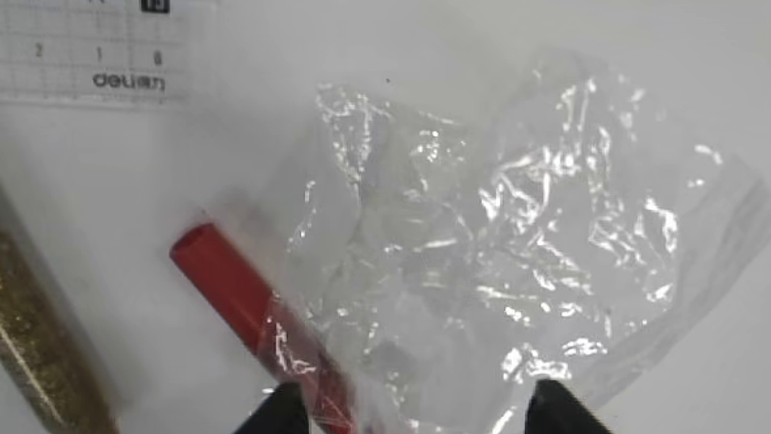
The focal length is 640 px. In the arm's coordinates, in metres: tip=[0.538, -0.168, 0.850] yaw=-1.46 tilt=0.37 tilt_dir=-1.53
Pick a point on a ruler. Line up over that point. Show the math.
Ruler: at (85, 39)
Where the gripper would land: (327, 263)
Gap right in the image ≈ -0.046 m
Gap up in the image ≈ 0.060 m
Image right, in the arm's axes = (cos(yaw), sin(yaw)) = (cos(-1.46), sin(-1.46)) = (0.111, -0.994)
Image up, in the arm's axes = (-sin(yaw), cos(yaw)) = (0.994, 0.111)
Move = gap right * image right + gap up * image up = -0.046 * (0.111, -0.994) + 0.060 * (0.994, 0.111) = (0.055, 0.052) m
Target = tip + move = (0.538, -0.168) + (0.055, 0.052) = (0.593, -0.116) m
Length of the move = sqrt(0.055^2 + 0.052^2) = 0.076 m
Lined up already (within 0.02 m)? 0.076 >= 0.02, so no
